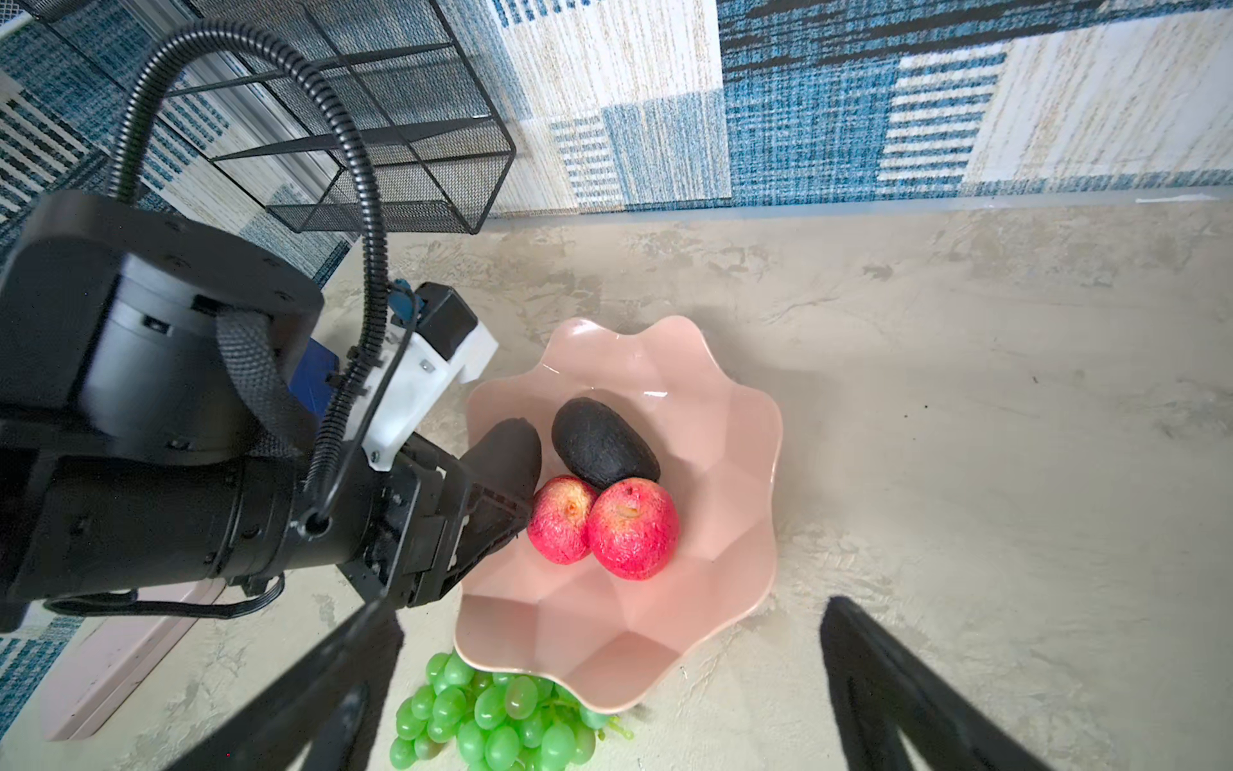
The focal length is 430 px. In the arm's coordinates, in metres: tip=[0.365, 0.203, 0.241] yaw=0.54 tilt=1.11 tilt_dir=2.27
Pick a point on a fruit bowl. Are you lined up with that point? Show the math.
Fruit bowl: at (584, 628)
Spot straight below the gripper: (720, 679)
Offset right in the picture ≈ -0.079 m
Offset up in the picture ≈ 0.028 m
Picture right, in the arm's axes = (cos(yaw), sin(yaw)) = (cos(0.54), sin(0.54)) = (0.858, 0.514)
Picture up, in the arm's axes = (-sin(yaw), cos(yaw)) = (-0.514, 0.858)
Move = offset right × picture right + offset up × picture up = -0.079 × (0.858, 0.514) + 0.028 × (-0.514, 0.858) = (-0.082, -0.017) m
Goal = tip + move = (0.365, 0.203) + (-0.082, -0.017) = (0.283, 0.186) m
Distance to move = √((-0.082)² + (-0.017)²) = 0.084 m
Lined up (within 0.02 m)? 0.084 ≥ 0.02, so no
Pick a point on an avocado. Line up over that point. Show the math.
Avocado: at (605, 453)
Spot straight below the gripper: (720, 679)
Offset right in the picture ≈ -0.055 m
Offset up in the picture ≈ 0.128 m
Picture right, in the arm's axes = (cos(yaw), sin(yaw)) = (cos(0.54), sin(0.54)) = (0.858, 0.514)
Picture up, in the arm's axes = (-sin(yaw), cos(yaw)) = (-0.514, 0.858)
Move = offset right × picture right + offset up × picture up = -0.055 × (0.858, 0.514) + 0.128 × (-0.514, 0.858) = (-0.113, 0.082) m
Goal = tip + move = (0.365, 0.203) + (-0.113, 0.082) = (0.252, 0.285) m
Distance to move = √((-0.113)² + 0.082²) = 0.140 m
Lined up before the move (within 0.02 m)? 0.140 ≥ 0.02, so no
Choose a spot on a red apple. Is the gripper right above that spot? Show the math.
Red apple: at (631, 523)
Spot straight below the gripper: (720, 679)
Offset right in the picture ≈ -0.037 m
Offset up in the picture ≈ 0.078 m
Picture right, in the arm's axes = (cos(yaw), sin(yaw)) = (cos(0.54), sin(0.54)) = (0.858, 0.514)
Picture up, in the arm's axes = (-sin(yaw), cos(yaw)) = (-0.514, 0.858)
Move = offset right × picture right + offset up × picture up = -0.037 × (0.858, 0.514) + 0.078 × (-0.514, 0.858) = (-0.072, 0.048) m
Goal = tip + move = (0.365, 0.203) + (-0.072, 0.048) = (0.293, 0.251) m
Distance to move = √((-0.072)² + 0.048²) = 0.087 m
Lined up (within 0.02 m)? 0.087 ≥ 0.02, so no
